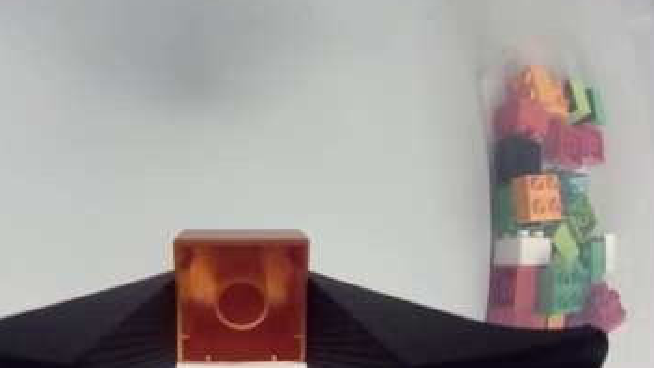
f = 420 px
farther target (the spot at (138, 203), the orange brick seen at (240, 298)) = spot at (138, 203)
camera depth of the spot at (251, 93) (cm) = 26.6
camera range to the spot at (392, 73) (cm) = 30.1
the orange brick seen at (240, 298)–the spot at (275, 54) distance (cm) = 21.5
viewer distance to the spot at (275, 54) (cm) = 27.5
